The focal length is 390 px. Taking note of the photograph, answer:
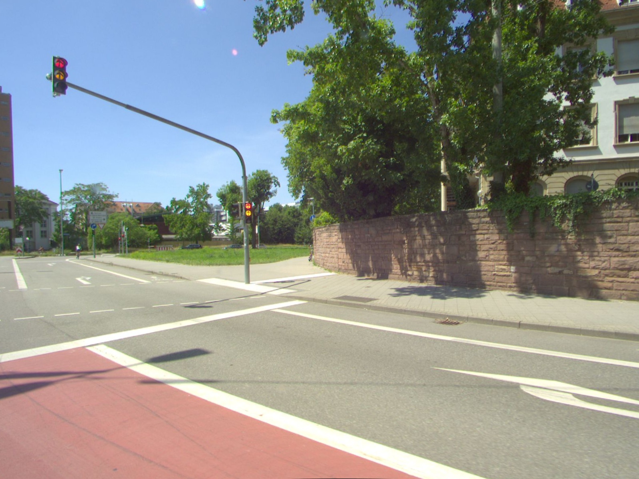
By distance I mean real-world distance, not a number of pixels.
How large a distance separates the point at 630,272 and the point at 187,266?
2359 cm

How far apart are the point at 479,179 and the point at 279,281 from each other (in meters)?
19.1

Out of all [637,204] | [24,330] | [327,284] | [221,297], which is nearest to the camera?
[24,330]

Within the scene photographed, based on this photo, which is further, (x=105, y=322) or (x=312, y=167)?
(x=312, y=167)

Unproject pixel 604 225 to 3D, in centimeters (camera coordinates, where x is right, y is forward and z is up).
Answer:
(689, 913, 32)

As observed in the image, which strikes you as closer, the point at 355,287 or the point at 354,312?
the point at 354,312

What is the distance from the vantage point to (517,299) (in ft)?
32.0

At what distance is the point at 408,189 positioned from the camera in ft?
53.3

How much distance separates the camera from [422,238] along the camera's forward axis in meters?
13.4

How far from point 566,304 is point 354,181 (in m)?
9.53

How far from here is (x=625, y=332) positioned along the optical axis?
6.36 m

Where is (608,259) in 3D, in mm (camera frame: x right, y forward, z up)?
(6943, 9075, -464)

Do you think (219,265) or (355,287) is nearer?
(355,287)

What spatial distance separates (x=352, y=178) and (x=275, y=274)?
6.06 metres

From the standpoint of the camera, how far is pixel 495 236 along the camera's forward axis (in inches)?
441

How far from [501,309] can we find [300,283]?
829 centimetres

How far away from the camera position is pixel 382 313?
902 centimetres

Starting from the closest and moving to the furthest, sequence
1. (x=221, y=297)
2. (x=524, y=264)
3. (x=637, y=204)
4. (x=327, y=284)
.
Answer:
(x=637, y=204) → (x=524, y=264) → (x=221, y=297) → (x=327, y=284)

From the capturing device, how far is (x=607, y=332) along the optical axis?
6451 mm

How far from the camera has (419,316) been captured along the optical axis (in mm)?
8726

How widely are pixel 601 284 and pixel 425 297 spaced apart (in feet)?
13.9

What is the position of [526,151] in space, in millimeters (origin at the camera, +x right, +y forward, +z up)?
(5724, 10573, 2335)

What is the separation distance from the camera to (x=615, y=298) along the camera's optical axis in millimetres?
8958
